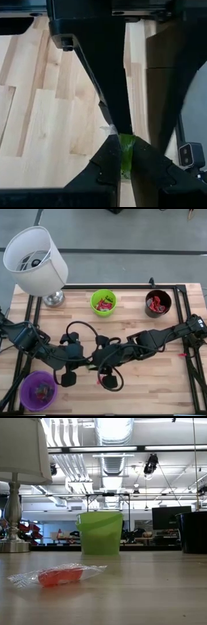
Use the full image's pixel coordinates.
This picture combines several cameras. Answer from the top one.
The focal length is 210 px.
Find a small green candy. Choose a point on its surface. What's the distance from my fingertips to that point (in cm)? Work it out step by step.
Where the fingertips would meet: pixel (125, 144), depth ≈ 11.0 cm
Small green candy: pixel (125, 151), depth ≈ 9.0 cm
Forward = object depth − fingertip depth = 9.0 − 11.0 = -2.0 cm
Right of the fingertips ≈ -0.2 cm
Down from the fingertips ≈ -0.1 cm
Distance = √(forward² + right² + down²) = √((-2.0)² + (-0.2)² + (-0.1)²) = 2.0 cm
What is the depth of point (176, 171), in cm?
6.8
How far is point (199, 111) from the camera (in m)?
1.704
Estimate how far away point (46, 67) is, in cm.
49.8
